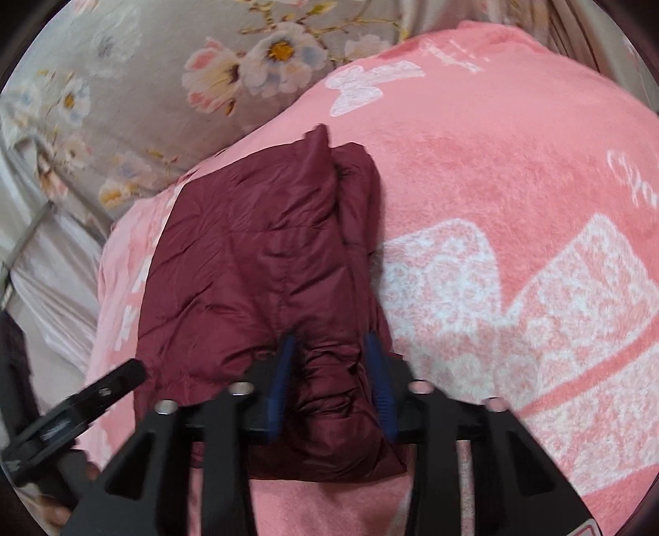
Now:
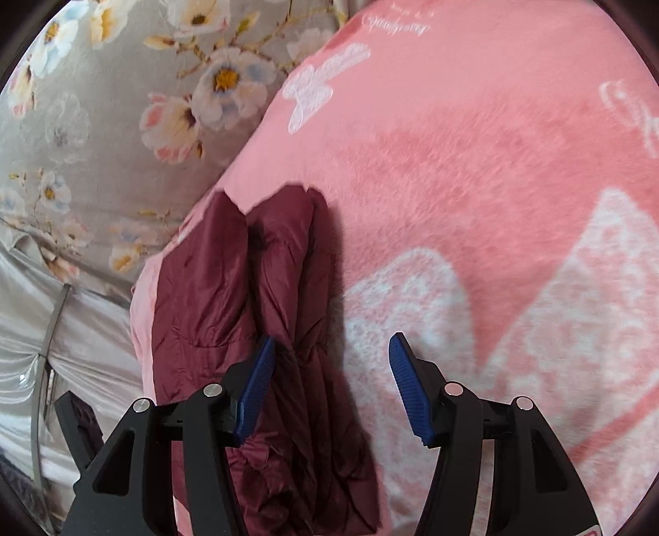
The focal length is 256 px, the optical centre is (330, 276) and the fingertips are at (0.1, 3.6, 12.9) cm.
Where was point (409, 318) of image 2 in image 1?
[448, 266]
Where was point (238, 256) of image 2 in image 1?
[330, 174]
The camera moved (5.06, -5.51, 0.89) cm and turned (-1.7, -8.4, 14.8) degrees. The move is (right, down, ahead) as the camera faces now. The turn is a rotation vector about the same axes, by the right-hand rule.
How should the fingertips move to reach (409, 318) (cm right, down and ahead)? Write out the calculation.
In image 1: (448, 266)
Lens distortion: small
Without the rotation = (448, 266) rotated by (1.7, 8.4, -14.8) degrees = (489, 220)
Parallax in y = 220 - 318 = -98 px
Pixels from centre = 220 - 276 = -56 px
Depth = (focal length * move down - pixels from centre * move ahead) / parallax = (256 * (-5.51) - (-56) * 0.89) / (-98) = (-1410.56 - (-49.84)) / (-98) = -1360.72 / (-98) = 13.9 cm
Right of the camera = (x - centre x) * depth / focal length = (409 - 330) * 13.9 / 256 = 4.3 cm
Down from the camera = (y - centre y) * depth / focal length = (318 - 276) * 13.9 / 256 = 2.3 cm
Offset = (right, down, depth) - fingertips = (4.3, 2.3, 13.9) - (0.1, 3.6, 12.9) = (4.2, -1.3, 1.0) cm
Is that point where the fingertips would close? maybe
